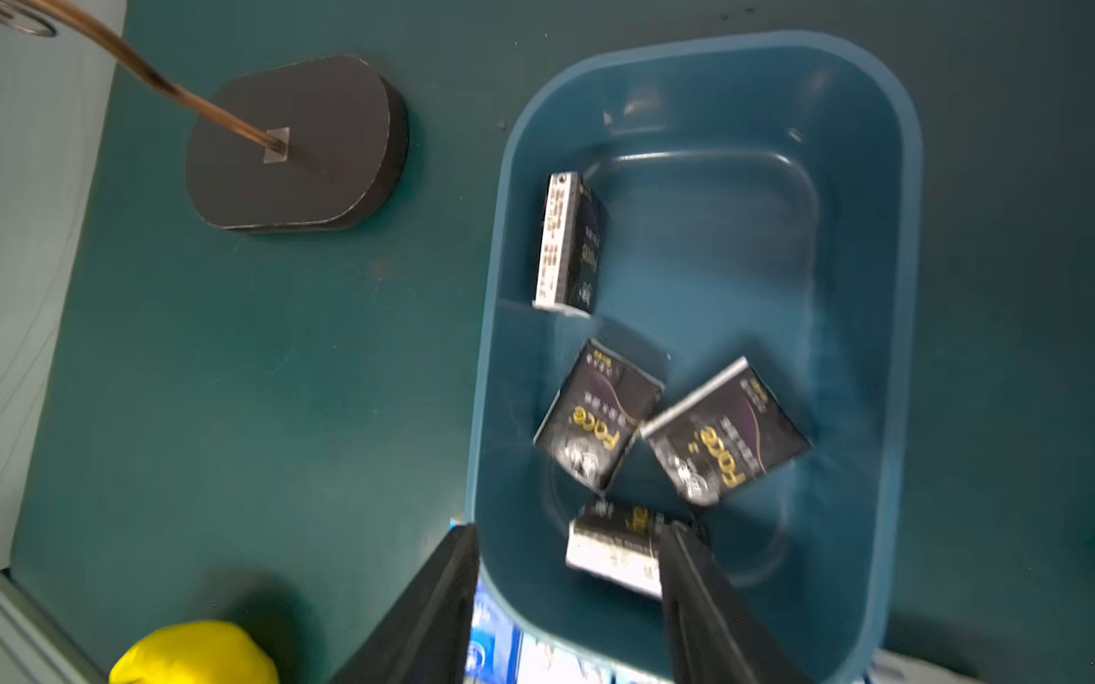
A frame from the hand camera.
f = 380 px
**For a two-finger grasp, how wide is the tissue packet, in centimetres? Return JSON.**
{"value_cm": 6.1}

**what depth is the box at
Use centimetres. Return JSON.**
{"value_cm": 13.6}

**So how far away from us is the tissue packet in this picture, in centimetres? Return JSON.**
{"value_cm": 18.4}

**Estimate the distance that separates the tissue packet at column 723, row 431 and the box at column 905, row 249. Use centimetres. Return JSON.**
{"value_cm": 9.6}

